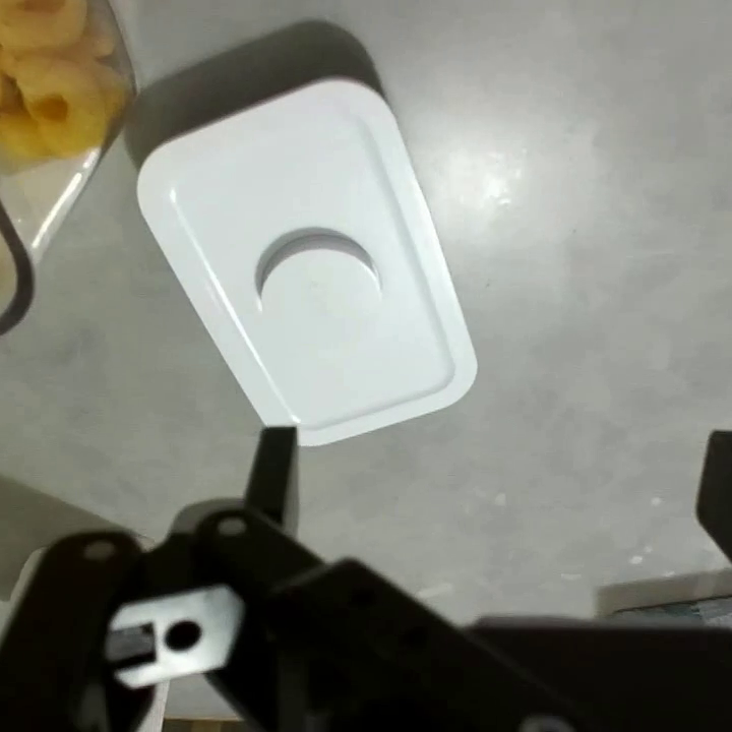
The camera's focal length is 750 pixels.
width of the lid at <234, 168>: 10 cm
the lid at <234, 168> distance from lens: 28 cm
